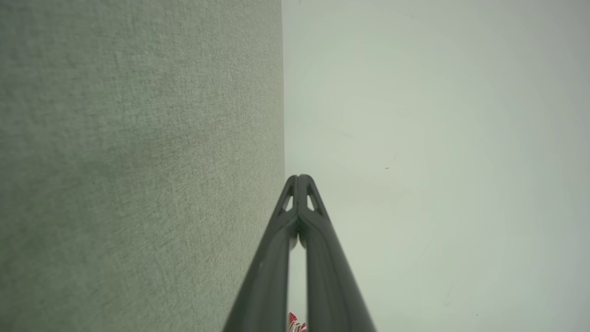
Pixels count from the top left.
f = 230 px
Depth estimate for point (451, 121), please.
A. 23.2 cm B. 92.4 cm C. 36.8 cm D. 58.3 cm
C
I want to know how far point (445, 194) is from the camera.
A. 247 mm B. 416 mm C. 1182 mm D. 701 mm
B
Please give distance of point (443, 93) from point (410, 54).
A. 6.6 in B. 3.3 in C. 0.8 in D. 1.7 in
B
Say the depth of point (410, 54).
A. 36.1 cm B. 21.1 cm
A
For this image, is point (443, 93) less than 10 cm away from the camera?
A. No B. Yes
A
